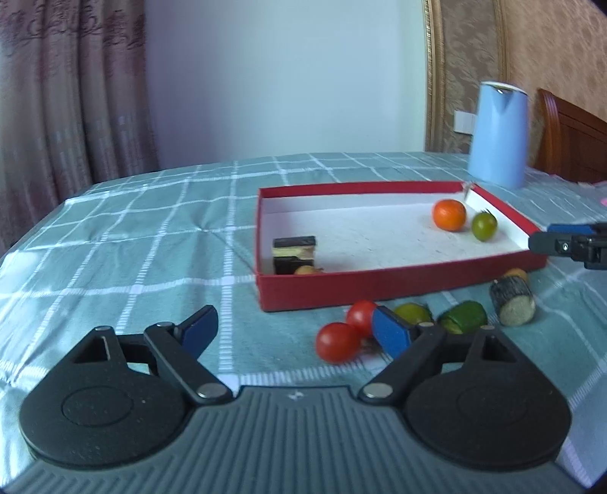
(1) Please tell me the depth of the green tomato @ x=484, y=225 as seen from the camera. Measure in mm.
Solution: Depth: 275 millimetres.
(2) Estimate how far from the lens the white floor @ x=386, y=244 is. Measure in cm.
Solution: I'd estimate 28.5 centimetres.
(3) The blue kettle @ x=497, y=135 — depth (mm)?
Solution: The depth is 466 millimetres.
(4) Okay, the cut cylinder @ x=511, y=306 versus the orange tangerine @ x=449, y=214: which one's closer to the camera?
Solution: Closer: the cut cylinder
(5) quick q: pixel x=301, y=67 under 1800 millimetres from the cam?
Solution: yes
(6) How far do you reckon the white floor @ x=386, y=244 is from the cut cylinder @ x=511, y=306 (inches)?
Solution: ~5.8 inches
